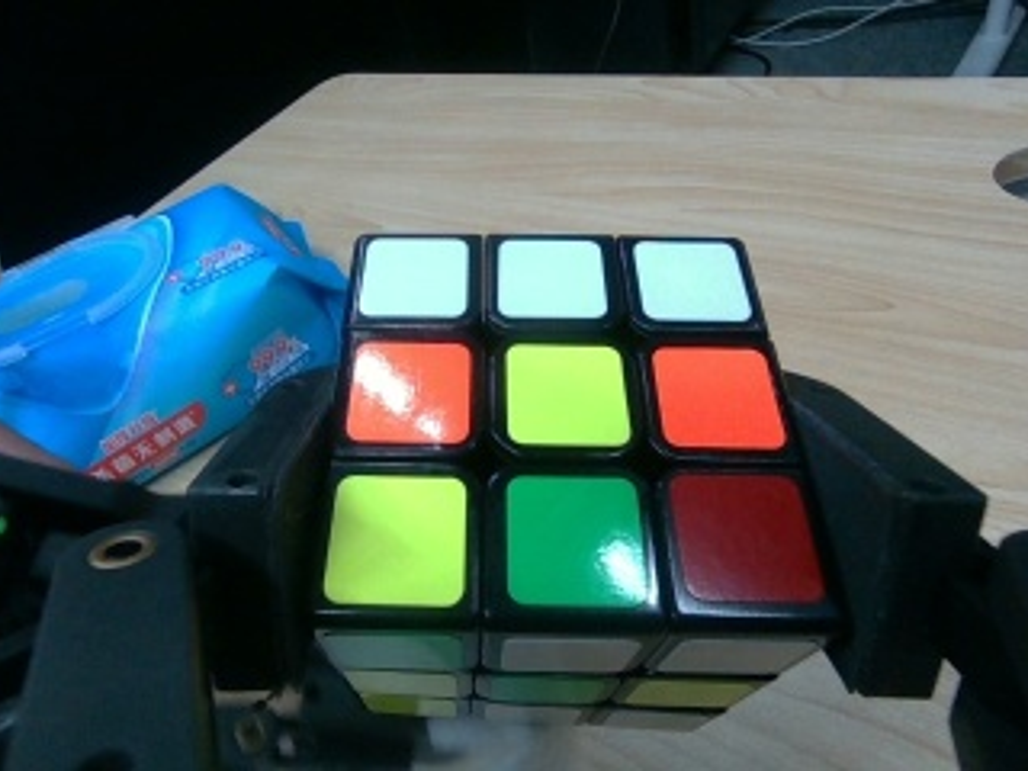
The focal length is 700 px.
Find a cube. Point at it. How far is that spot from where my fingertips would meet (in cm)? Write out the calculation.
Where the fingertips would meet: at (532, 438), depth ≈ 11.2 cm
Cube: at (554, 435), depth ≈ 9.0 cm
Forward = object depth - fingertip depth = 9.0 - 11.2 = -2.2 cm
Right of the fingertips ≈ 0.1 cm
Down from the fingertips ≈ -0.2 cm
Total distance = sqrt(forward^2 + right^2 + down^2) = sqrt((-2.2)^2 + 0.1^2 + (-0.2)^2) = 2.2 cm
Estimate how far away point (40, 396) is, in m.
0.280
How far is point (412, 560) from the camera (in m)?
0.082
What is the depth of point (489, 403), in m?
0.093
